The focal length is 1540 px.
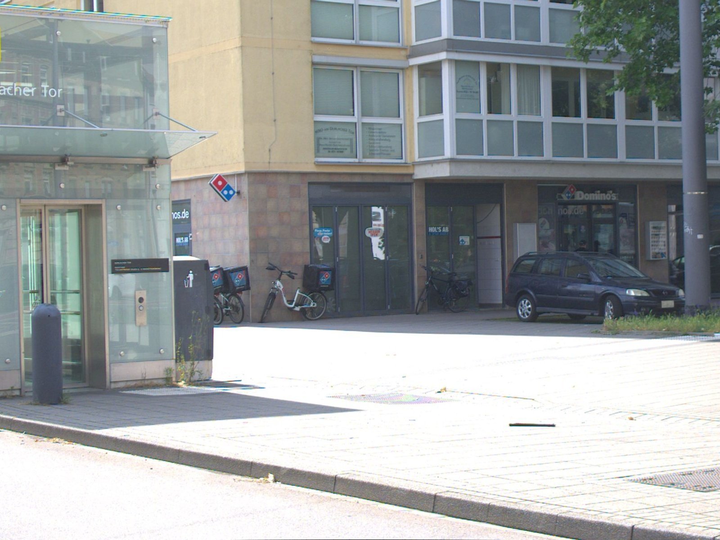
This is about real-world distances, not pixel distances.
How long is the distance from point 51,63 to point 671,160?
79.6 feet

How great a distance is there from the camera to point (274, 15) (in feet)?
110

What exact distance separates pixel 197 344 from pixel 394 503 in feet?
30.6

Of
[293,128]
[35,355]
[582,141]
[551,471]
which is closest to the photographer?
[551,471]

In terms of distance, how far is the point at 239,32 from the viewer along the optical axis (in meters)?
34.0

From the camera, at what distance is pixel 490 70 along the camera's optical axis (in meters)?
35.5

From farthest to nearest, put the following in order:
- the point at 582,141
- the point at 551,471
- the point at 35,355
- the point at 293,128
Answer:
the point at 582,141
the point at 293,128
the point at 35,355
the point at 551,471

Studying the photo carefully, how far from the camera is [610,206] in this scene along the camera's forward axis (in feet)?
140

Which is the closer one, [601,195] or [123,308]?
[123,308]

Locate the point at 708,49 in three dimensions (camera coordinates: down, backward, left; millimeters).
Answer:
(-3629, -25499, -5772)

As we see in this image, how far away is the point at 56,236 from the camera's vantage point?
1761cm

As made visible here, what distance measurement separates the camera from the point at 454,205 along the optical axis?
36.7m

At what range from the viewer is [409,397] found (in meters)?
17.2

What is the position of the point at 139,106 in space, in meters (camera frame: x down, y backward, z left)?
(-1.88, -17.81, 2.55)

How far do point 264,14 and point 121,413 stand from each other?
19.8 metres

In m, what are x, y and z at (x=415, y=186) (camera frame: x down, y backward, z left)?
(-1.94, -35.96, -1.29)

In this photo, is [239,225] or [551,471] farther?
[239,225]

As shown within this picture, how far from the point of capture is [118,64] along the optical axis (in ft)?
58.0

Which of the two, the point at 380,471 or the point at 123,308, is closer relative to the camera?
the point at 380,471

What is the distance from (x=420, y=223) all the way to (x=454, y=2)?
515cm

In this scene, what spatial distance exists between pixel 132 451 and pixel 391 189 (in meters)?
23.6

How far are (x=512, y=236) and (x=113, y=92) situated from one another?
21367 mm

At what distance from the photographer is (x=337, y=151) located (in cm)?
3485
